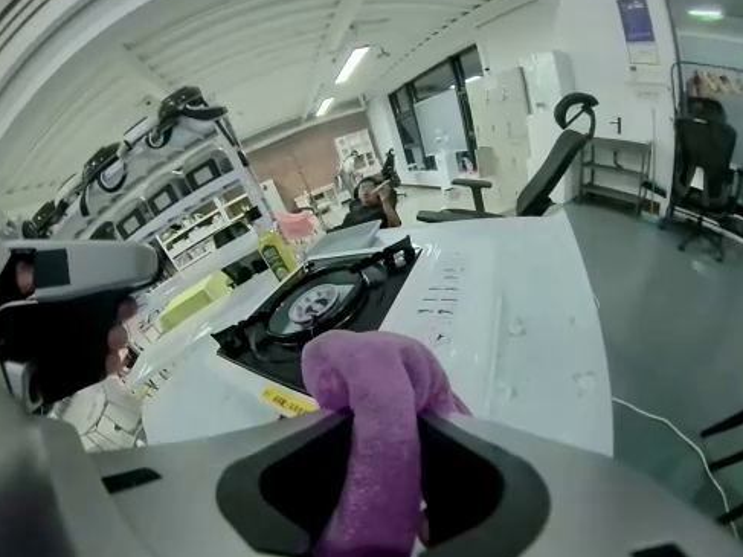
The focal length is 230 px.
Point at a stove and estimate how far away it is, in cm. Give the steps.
Pixel: (365, 292)
Endpoints: (251, 371), (413, 246)
Size in pixels = √((413 − 251)² + (371 − 246)²) = 205 px
Physical size ≈ 23.1 cm
Distance from the camera = focal length × physical size ÷ size in pixels = 230 × 23.1 ÷ 205 = 25.9 cm
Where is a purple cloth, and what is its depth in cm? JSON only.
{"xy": [382, 376], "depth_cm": 9.0}
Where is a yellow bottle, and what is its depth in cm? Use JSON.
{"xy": [273, 247], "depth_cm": 44.5}
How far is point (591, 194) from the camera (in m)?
2.052
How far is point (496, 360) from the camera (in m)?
0.220
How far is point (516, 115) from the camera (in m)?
2.022
